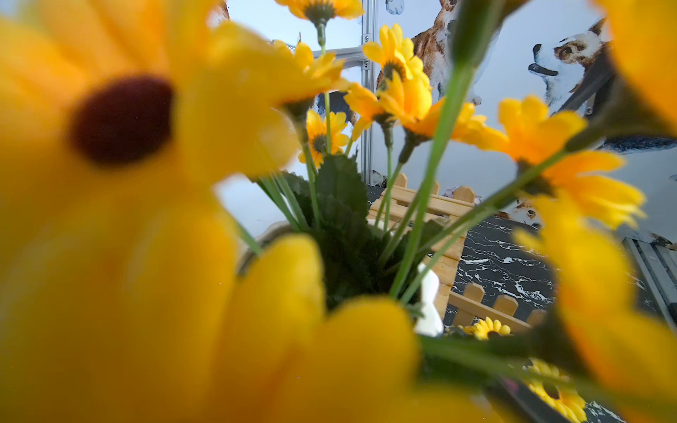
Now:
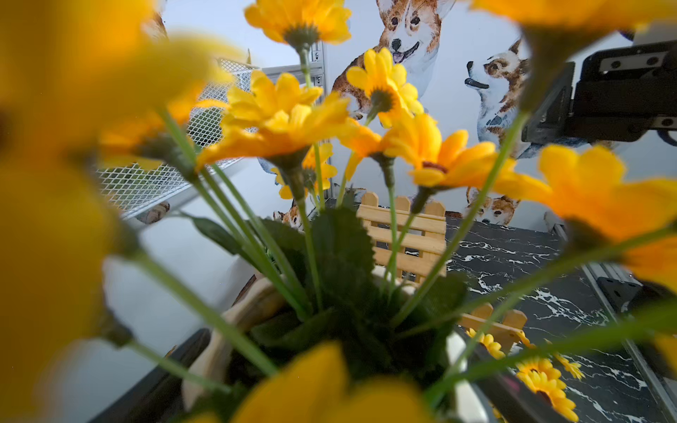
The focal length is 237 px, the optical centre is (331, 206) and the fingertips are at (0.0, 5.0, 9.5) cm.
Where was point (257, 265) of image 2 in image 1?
[275, 201]
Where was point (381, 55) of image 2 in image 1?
[392, 30]
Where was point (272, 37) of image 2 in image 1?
[295, 14]
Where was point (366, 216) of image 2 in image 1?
[393, 195]
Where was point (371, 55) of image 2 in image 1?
[384, 30]
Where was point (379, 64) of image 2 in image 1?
[391, 38]
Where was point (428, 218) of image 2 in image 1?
[456, 203]
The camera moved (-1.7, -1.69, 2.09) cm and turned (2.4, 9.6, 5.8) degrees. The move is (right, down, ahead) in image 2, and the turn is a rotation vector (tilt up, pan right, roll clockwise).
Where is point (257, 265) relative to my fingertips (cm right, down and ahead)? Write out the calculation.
Match in image 1: (275, 201)
Lens distortion: small, but non-square pixels can throw off triangulation
Depth by eye ≈ 8.2 cm
Right of the camera ≈ -2.5 cm
Down from the camera ≈ 1.9 cm
From the fingertips = (right, down, depth) − fingertips = (-2.5, 1.9, 8.2) − (0.0, 5.0, 9.5) = (-2.5, -3.1, -1.3) cm
Would the fingertips close on that exact spot? no
